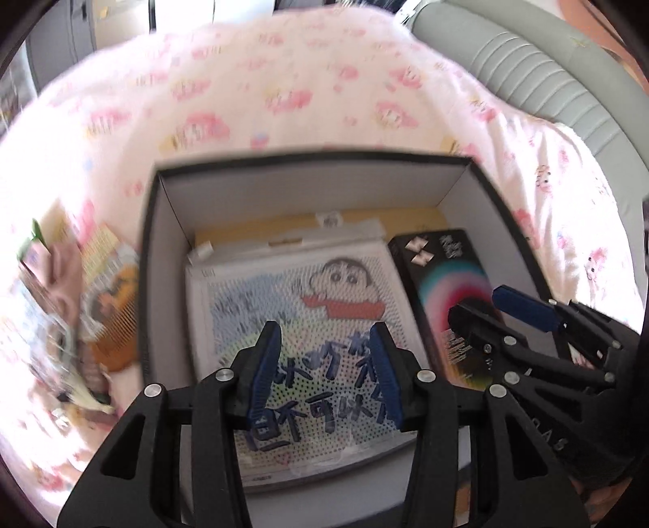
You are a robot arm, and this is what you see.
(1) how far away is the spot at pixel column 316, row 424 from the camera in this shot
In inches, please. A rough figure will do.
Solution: Roughly 6 in
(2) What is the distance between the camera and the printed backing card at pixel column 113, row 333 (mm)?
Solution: Roughly 156 mm
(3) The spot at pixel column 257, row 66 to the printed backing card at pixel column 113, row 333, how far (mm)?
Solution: Roughly 527 mm
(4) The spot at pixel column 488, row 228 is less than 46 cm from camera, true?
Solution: Yes
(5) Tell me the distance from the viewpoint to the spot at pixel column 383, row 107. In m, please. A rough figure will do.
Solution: Roughly 0.36 m
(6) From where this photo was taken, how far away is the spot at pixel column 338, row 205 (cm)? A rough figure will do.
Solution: Roughly 23 cm
